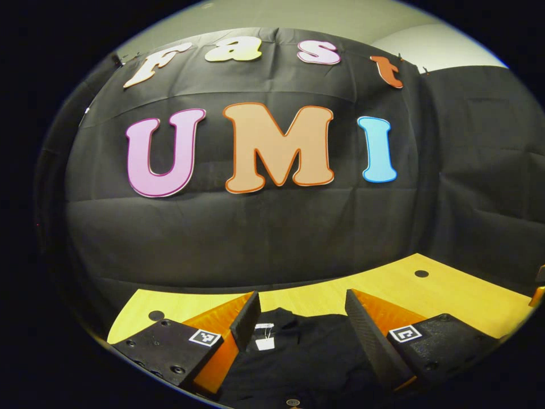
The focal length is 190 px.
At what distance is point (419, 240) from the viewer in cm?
59.4

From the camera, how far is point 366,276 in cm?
51.1

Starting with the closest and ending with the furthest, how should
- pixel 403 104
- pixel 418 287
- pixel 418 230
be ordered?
1. pixel 418 287
2. pixel 403 104
3. pixel 418 230

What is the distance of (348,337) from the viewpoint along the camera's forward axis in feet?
0.932

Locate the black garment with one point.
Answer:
[300,363]

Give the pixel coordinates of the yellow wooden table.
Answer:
(448, 301)

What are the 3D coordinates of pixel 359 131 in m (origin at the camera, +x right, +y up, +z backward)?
(0.276, 0.278, -0.499)

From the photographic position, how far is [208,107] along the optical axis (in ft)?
1.543

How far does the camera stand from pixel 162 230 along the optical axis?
0.462 meters

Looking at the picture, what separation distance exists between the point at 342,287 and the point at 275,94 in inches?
28.98

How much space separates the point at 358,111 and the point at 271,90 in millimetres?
308

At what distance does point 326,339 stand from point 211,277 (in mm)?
389

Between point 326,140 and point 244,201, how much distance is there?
1.055ft

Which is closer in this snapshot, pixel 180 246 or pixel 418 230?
pixel 180 246

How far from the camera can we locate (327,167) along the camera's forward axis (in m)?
0.513

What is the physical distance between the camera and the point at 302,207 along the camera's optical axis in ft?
1.715

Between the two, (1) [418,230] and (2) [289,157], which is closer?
(2) [289,157]

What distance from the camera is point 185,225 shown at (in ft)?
1.556

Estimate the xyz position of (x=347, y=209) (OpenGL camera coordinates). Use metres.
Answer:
(0.230, -0.019, -0.523)
